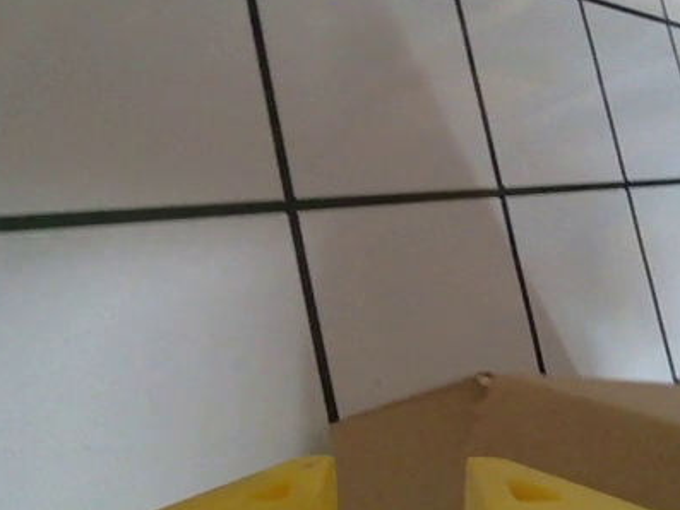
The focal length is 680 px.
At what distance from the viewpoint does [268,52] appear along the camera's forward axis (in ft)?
0.680

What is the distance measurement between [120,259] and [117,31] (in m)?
0.061

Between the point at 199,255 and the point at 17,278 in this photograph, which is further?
the point at 199,255

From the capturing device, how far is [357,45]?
0.231 meters

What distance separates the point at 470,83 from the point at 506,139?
0.028m

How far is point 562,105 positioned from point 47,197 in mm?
229

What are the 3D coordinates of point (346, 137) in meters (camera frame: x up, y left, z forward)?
(0.038, -0.002, 0.220)

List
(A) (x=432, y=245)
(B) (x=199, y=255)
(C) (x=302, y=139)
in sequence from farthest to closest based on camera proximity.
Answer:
(A) (x=432, y=245), (C) (x=302, y=139), (B) (x=199, y=255)

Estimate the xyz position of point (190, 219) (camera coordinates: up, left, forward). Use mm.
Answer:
(9, 39, 182)

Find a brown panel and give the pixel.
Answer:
(667,461)

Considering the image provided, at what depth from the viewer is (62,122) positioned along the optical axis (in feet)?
0.546

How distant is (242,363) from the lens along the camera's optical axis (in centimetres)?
18.2

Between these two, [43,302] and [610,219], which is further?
[610,219]

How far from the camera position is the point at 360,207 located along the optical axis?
0.714ft

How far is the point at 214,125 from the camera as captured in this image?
0.191 meters

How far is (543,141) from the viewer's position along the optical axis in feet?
0.945

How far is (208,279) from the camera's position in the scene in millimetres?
181

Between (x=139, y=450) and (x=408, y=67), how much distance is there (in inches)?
6.22
